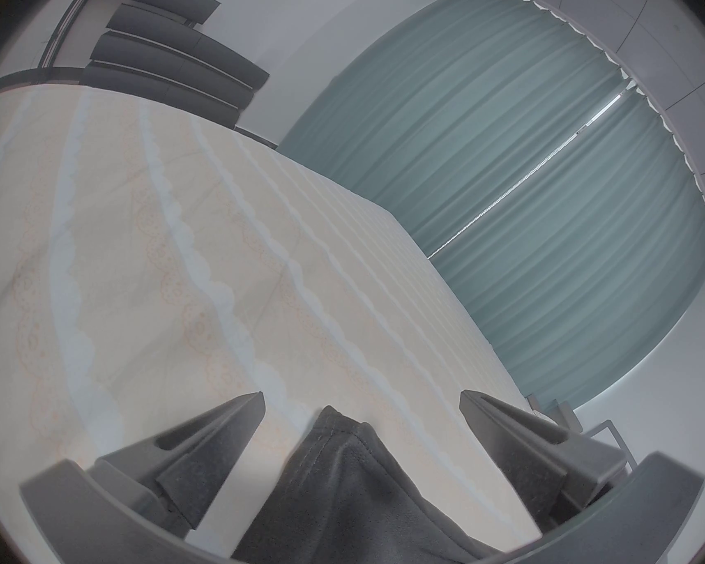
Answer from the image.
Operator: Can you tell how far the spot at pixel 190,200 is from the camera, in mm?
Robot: 142 millimetres.
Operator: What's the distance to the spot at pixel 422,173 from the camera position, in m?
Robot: 1.324 metres.
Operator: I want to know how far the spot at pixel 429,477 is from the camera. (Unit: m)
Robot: 0.127 metres.
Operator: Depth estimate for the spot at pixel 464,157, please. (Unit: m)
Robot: 1.184 metres.
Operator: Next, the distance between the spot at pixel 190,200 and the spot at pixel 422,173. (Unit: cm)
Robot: 148.6 centimetres.
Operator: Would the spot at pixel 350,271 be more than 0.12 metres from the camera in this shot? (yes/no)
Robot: Yes.
